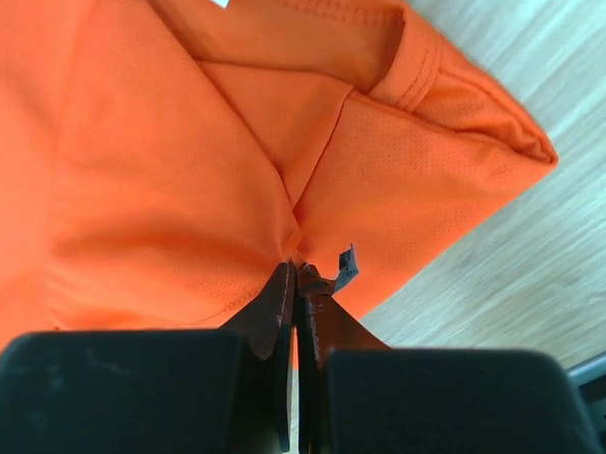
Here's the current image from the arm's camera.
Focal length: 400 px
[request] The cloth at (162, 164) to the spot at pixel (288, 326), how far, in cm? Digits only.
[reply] 10.4
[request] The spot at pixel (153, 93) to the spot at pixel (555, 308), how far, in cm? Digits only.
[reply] 19.4
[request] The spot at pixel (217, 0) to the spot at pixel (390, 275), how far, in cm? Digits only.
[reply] 12.3
